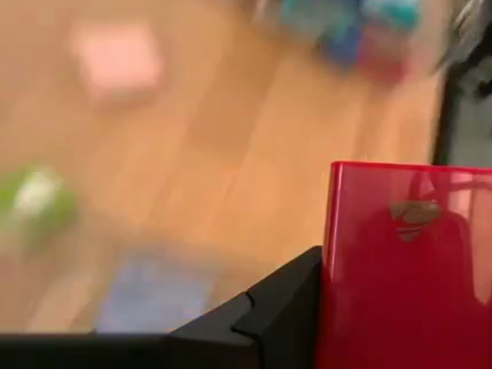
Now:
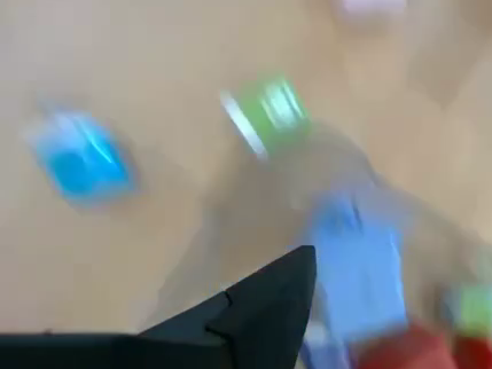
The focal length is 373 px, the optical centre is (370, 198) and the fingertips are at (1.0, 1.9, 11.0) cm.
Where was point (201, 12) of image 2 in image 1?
out of view
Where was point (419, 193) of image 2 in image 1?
[226, 243]
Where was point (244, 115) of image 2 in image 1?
out of view
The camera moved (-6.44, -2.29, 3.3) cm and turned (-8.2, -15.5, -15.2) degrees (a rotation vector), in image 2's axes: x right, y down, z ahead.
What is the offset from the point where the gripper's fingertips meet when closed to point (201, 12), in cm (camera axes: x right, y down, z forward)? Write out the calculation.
Match in image 1: out of view, so can't triangulate
Estimated depth ≈ 22.1 cm
Right of the camera ≈ -10.2 cm
Down from the camera ≈ -11.2 cm
Offset = (right, down, depth) − fingertips = (-10.2, -11.2, 22.1) − (1.0, 1.9, 11.0) = (-11.2, -13.1, 11.1) cm
Between the fingers? no
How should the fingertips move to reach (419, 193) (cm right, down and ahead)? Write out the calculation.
Match in image 1: (226, 243)
Lens distortion: small
Corrected for the turn = (226, 243) rotated by (8.2, 15.5, 15.2) degrees = (333, 165)
Shift in x = 333 − 419 = -86 px
Pixels from centre = 333 − 370 = -37 px
Depth = (focal length × move right − pixels from centre × move ahead) ÷ shift = (373 × (-6.44) − (-37) × 3.3) ÷ (-86) = (-2402.12 − (-122.1)) ÷ (-86) = -2280.02 ÷ (-86) = 26.5 cm
Right of the camera = (x − centre x) × depth ÷ focal length = (419 − 370) × 26.5 ÷ 373 = 3.5 cm
Down from the camera = (y − centre y) × depth ÷ focal length = (193 − 198) × 26.5 ÷ 373 = -0.4 cm
Offset = (right, down, depth) − fingertips = (3.5, -0.4, 26.5) − (1.0, 1.9, 11.0) = (2.5, -2.3, 15.5) cm
Between the fingers? no
